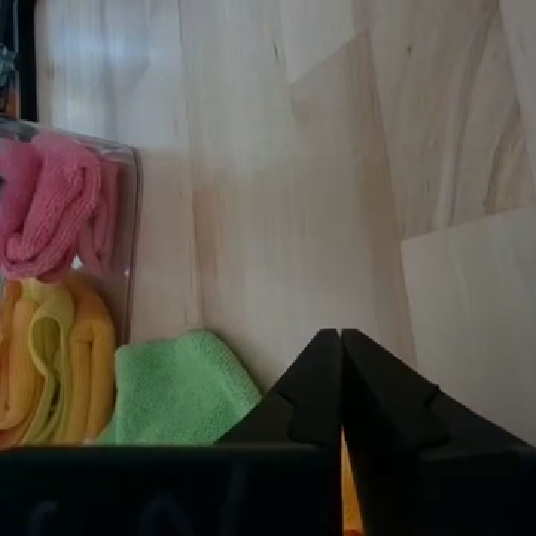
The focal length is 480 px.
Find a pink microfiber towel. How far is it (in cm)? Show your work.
Pixel: (51, 224)
Endpoints: (46, 282), (56, 136)
Span in pixels = √((56 − 46)² + (282 − 136)²) = 146 px
True span ≈ 9.6 cm
Distance from the camera = focal length × true span / span in pixels = 480 × 9.6 / 146 = 31.6 cm
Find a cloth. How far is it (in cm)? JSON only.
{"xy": [186, 392], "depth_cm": 25.0}
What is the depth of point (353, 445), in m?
0.088
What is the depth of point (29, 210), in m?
0.308
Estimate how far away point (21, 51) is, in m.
0.603
